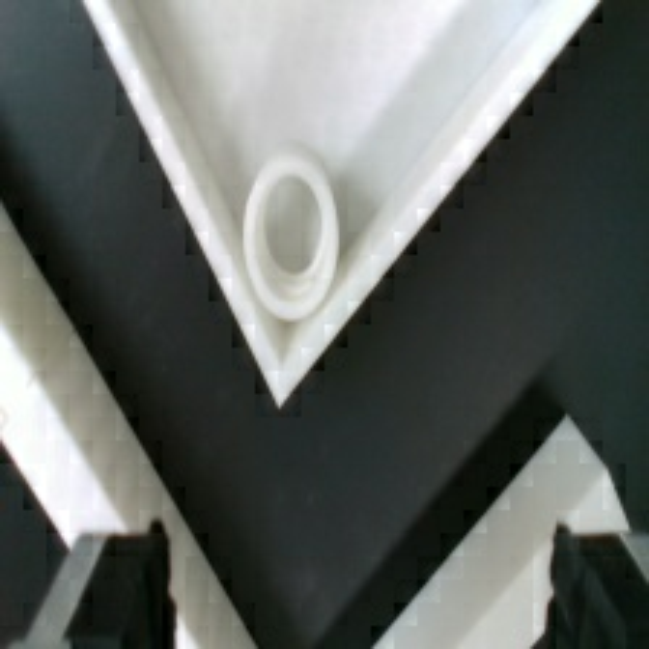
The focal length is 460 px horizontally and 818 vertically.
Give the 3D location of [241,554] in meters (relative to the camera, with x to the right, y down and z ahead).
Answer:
(-0.039, 0.060, 0.206)

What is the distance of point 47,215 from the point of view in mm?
178

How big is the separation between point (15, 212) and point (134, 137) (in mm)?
50

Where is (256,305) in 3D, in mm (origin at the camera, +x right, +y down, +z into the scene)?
(-25, -3, 160)

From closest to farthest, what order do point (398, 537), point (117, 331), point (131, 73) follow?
point (131, 73)
point (117, 331)
point (398, 537)

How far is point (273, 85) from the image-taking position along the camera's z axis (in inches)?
6.81

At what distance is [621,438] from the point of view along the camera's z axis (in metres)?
0.206

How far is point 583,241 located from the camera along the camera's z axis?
0.623ft

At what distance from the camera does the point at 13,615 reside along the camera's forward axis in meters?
0.210

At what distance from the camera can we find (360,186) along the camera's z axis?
0.180 m

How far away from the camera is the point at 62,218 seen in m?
0.178

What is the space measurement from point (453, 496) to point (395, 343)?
0.050m

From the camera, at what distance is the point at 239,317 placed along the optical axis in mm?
157

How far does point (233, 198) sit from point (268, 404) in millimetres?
51

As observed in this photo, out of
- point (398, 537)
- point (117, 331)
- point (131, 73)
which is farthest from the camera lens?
point (398, 537)

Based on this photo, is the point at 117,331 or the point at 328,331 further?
the point at 117,331

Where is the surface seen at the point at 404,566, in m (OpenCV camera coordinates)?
(0.035, 0.064, 0.212)

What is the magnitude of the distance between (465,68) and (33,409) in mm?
174

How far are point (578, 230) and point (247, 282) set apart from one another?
0.442 feet

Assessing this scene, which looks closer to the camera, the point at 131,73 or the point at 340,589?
the point at 131,73

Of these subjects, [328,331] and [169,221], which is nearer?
[328,331]

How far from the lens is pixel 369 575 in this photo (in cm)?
21.1

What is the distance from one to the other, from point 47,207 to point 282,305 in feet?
0.319
